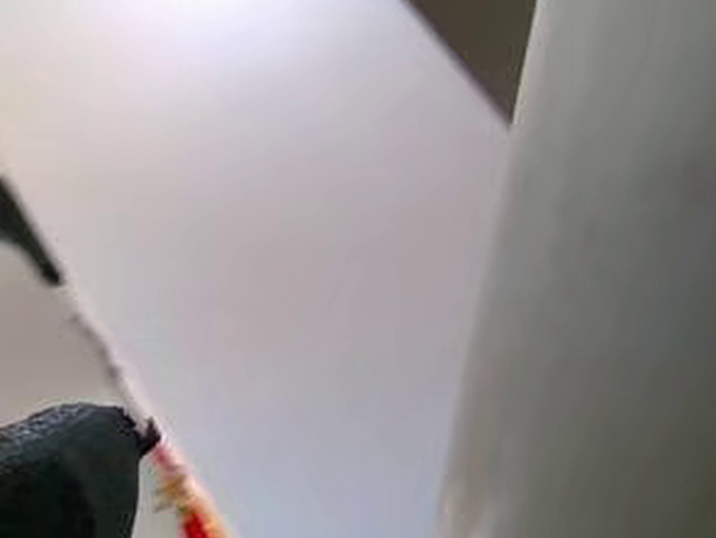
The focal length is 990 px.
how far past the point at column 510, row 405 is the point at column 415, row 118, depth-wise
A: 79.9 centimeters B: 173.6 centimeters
A: 79.9 centimeters

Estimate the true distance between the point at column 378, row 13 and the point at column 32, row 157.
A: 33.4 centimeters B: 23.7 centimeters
A: 33.4 centimeters

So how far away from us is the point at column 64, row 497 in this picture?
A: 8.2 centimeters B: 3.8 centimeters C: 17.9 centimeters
A: 8.2 centimeters

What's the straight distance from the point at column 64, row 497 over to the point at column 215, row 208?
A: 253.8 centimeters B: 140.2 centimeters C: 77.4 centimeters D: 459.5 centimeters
C: 77.4 centimeters

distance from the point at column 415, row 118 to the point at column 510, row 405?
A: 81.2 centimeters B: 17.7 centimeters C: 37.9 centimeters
A: 81.2 centimeters

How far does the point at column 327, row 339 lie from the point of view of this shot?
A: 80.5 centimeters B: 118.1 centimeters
A: 80.5 centimeters

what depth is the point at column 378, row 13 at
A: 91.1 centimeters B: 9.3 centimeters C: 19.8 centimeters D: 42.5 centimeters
A: 91.1 centimeters

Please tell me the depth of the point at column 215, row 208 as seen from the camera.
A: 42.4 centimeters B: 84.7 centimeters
B: 84.7 centimeters

